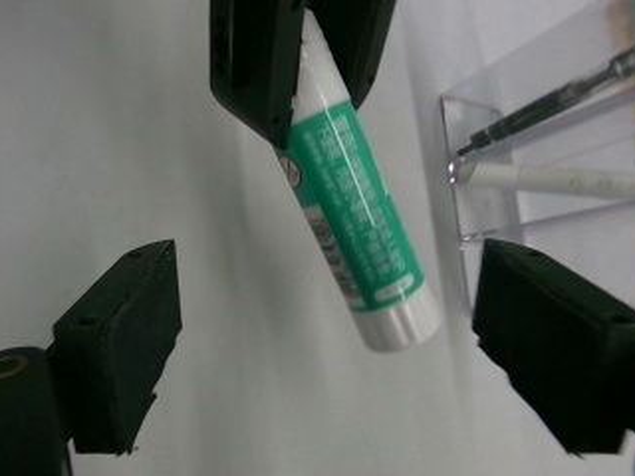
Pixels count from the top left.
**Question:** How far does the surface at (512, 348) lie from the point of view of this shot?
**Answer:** 8.7cm.

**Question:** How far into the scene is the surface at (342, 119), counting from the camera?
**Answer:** 11.6cm.

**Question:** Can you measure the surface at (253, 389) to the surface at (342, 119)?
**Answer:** 10.2cm.

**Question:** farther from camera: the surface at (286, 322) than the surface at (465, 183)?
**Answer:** Nope.

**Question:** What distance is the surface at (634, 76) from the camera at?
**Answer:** 16.7cm.

